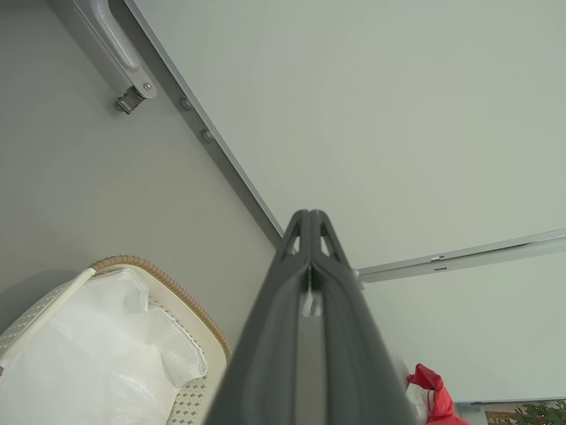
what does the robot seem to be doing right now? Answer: it isn't clear, but the gripper is closed or nearly closed and doesn't seem to be holding anything.
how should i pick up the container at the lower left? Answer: grip it by its rim and keep it upright so the white plastic inside doesn't spill out.
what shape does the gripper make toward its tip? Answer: a narrow, tapering point
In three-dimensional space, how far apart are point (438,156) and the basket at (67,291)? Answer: 73.0 centimeters
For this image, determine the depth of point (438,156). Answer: 64.5 centimeters
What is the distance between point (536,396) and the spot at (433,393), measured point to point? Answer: 89.9 centimeters
